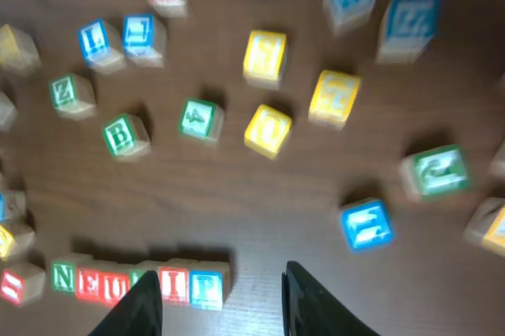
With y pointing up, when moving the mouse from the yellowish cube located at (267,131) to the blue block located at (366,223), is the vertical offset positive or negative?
Negative.
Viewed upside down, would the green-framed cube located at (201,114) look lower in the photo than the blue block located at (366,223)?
Yes.
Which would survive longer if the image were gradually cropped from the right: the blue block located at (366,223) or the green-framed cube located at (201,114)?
The green-framed cube.
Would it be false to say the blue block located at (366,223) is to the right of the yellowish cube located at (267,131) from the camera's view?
No.
